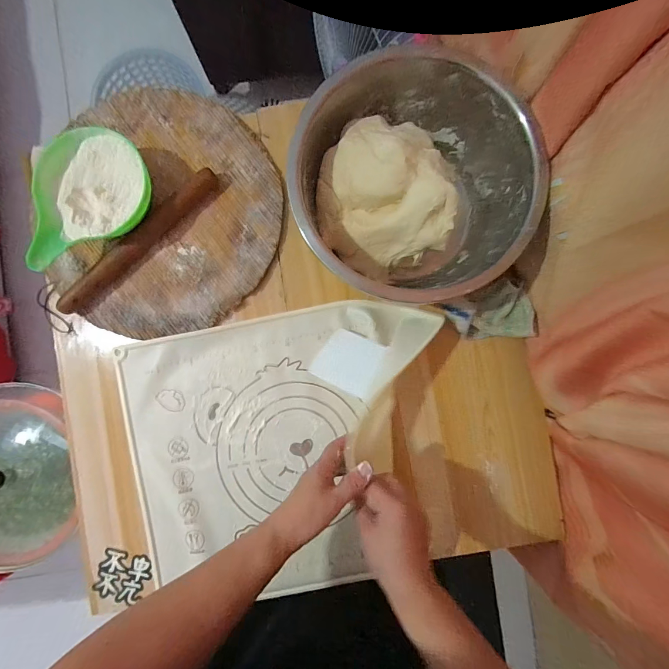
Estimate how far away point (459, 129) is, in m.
0.384
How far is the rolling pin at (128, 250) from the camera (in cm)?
47.6
